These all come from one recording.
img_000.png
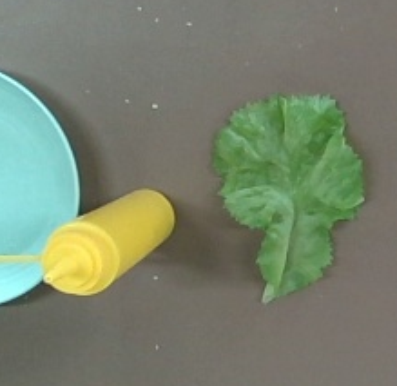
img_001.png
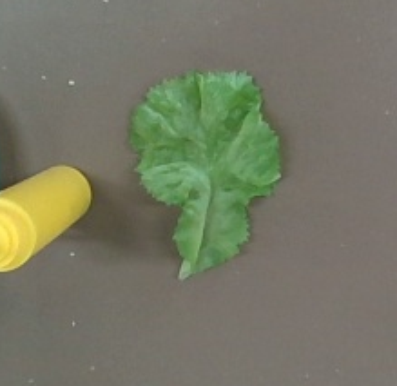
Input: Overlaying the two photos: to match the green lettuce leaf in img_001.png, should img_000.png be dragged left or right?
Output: left
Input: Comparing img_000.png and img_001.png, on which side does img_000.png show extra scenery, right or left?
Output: left
